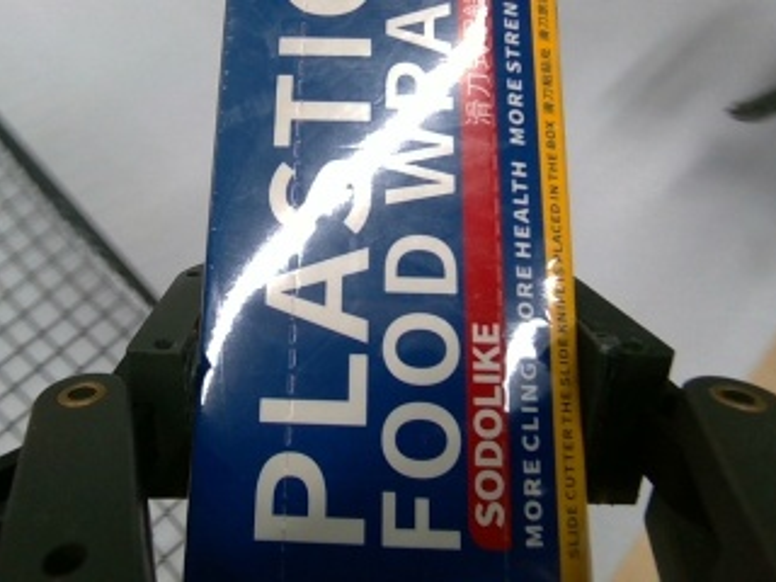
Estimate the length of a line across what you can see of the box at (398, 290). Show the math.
Actual size ≈ 5.3 cm
Edges: (207, 290), (571, 290)
Size in pixels = 571 − 207 = 364 px
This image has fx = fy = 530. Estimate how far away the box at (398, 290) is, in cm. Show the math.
Distance from the camera = focal length × actual size / size in pixels = 530 × 5.3 / 364 = 7.7 cm
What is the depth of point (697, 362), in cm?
27.3
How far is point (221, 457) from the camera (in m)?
0.072
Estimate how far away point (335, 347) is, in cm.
7.5
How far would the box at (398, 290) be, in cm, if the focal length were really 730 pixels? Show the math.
Distance from the camera = focal length × actual size / size in pixels = 730 × 5.3 / 364 = 10.6 cm
